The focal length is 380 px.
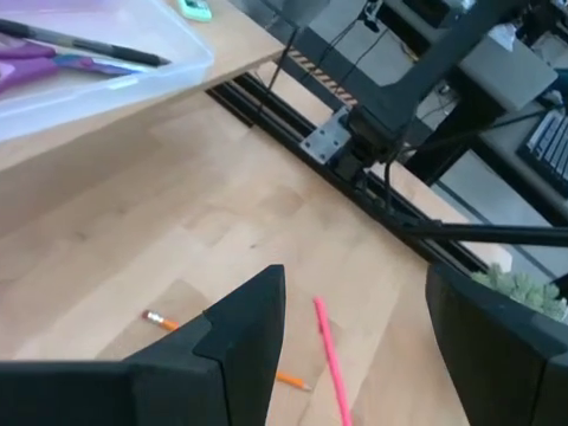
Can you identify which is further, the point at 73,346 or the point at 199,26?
the point at 199,26

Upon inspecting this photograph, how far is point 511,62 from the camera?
37.68 inches

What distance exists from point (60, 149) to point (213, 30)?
0.249m

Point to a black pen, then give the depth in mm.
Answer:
(72, 43), 325 mm

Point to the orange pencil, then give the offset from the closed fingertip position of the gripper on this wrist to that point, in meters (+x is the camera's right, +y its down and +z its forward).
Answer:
[161,320], offset (-0.140, 0.085, 0.279)

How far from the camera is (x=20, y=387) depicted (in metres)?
0.038

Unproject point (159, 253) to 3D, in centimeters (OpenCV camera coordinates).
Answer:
(-13.4, 4.5, 43.2)

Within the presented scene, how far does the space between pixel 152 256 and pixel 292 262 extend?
6.63 inches

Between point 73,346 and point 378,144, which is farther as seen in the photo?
point 378,144

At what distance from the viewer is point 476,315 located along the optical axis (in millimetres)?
74

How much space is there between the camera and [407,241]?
599mm

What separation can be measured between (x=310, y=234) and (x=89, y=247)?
10.46 inches

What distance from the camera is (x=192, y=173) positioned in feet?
1.696

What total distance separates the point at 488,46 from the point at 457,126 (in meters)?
0.246

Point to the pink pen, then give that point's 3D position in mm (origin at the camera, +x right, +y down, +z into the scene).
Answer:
(336,378), at (59, 184, 421)

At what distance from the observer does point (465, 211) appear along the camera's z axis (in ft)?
7.606

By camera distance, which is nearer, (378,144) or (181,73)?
(181,73)

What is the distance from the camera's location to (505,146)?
83.4cm

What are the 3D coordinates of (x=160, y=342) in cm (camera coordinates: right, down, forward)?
(-2.1, 2.2, 6.7)

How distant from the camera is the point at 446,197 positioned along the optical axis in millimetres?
2330
